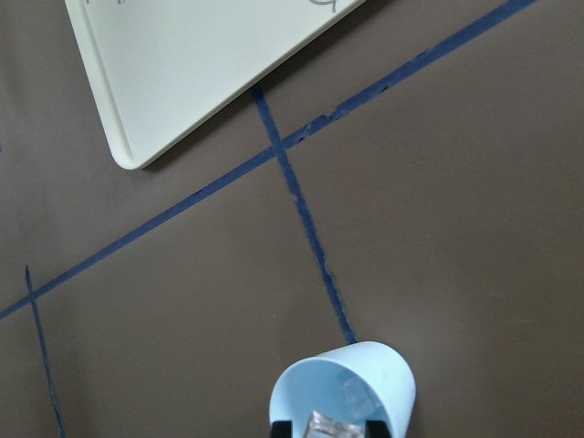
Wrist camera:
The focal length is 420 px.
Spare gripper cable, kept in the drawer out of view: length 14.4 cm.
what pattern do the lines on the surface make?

A crossing grid

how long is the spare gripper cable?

The spare gripper cable is 14.4 cm long.

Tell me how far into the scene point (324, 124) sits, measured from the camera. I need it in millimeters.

About 319mm.

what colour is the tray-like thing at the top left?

White

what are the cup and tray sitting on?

A flat brown surface with blue lines

